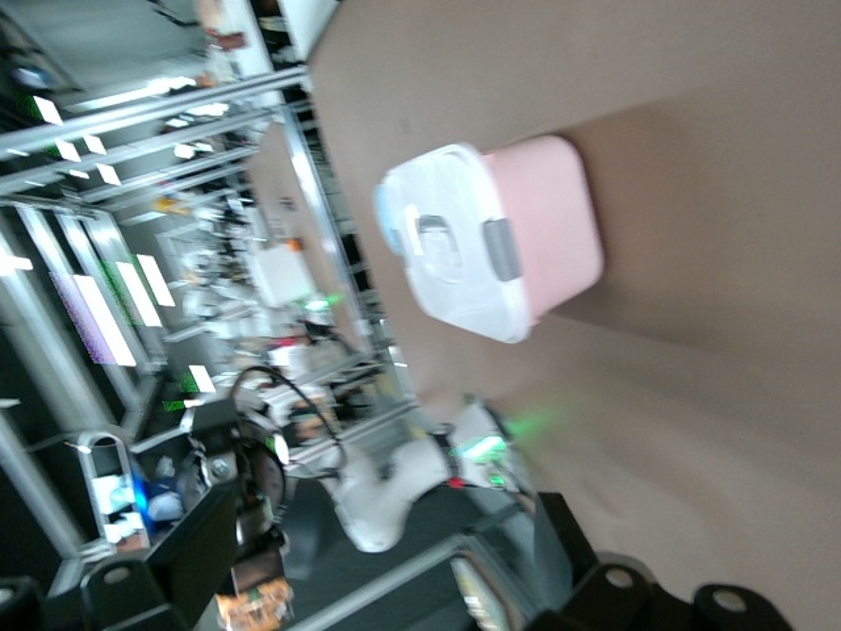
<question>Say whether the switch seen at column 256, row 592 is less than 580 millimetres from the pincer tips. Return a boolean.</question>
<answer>True</answer>
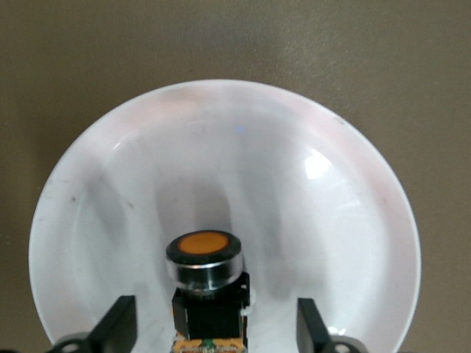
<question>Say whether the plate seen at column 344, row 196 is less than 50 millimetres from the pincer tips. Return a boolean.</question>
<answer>False</answer>
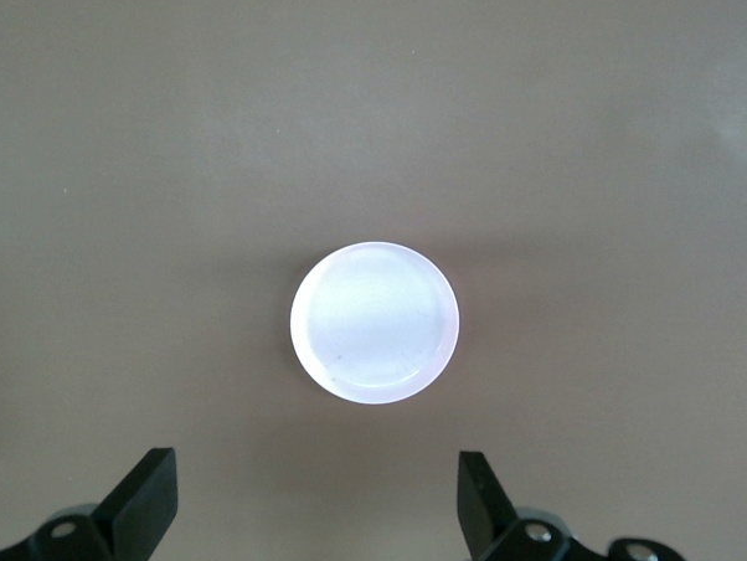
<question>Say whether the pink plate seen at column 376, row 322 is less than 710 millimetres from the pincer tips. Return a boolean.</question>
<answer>True</answer>
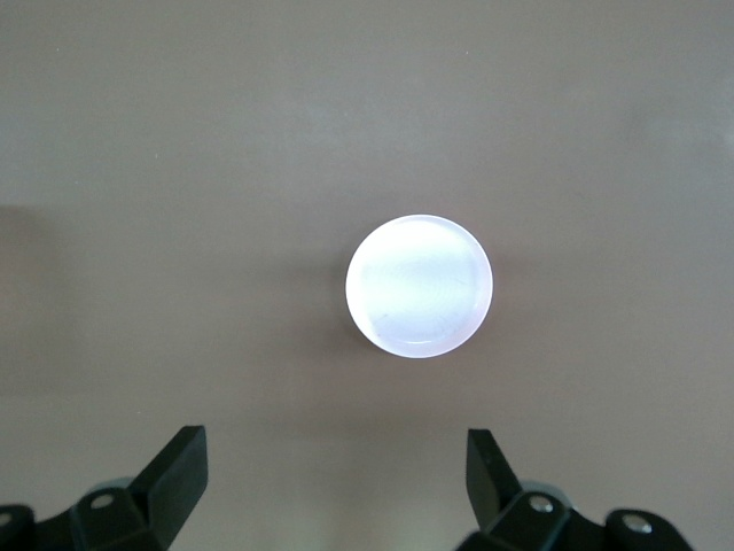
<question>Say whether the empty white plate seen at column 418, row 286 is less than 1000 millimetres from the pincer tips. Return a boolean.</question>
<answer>True</answer>
